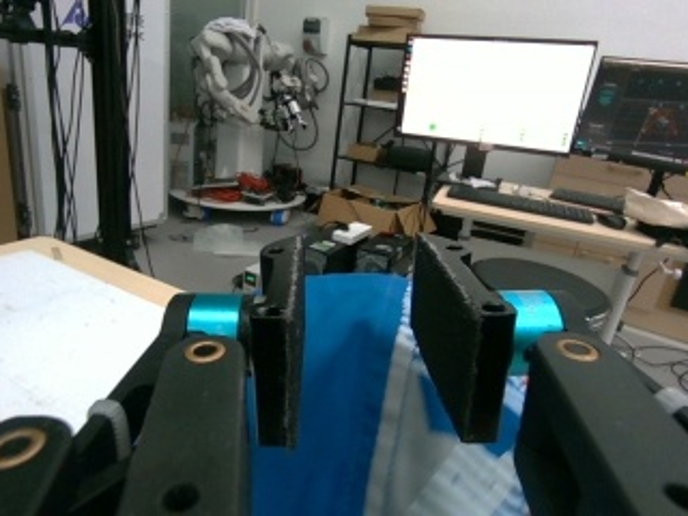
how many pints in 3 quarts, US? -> 6 pints
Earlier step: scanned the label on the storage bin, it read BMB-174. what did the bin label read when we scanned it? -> The bin label read BMB-174.
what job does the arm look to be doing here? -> Possibly handling fabric, not certain
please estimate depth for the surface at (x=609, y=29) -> approx. 8.7 feet
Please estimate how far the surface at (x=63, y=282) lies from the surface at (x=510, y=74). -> approx. 5.0 feet
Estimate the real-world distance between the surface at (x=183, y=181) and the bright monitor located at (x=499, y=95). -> approx. 7.3 feet
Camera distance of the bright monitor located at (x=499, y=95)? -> approx. 5.4 feet
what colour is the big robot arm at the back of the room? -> The robot arm at the back is white.
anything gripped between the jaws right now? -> Nothing clearly gripped, jaws are open
